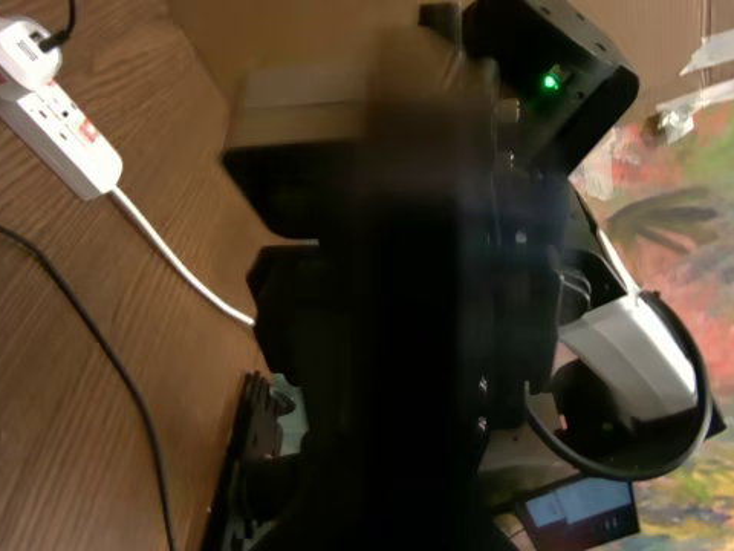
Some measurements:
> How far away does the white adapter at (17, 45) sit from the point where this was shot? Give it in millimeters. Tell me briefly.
The distance between the lens and the white adapter at (17, 45) is 400 millimeters.
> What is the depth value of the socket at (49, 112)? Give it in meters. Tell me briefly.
The socket at (49, 112) is at a depth of 0.451 meters.
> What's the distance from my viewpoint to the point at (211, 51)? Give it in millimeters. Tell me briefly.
The estimated depth of the point at (211, 51) from the camera is 803 millimeters.
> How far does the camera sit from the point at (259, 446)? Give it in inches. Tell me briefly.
Measured from the camera, the point at (259, 446) is 23.4 inches away.
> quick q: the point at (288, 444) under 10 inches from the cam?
Nope
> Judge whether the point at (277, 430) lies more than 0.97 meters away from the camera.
Nope
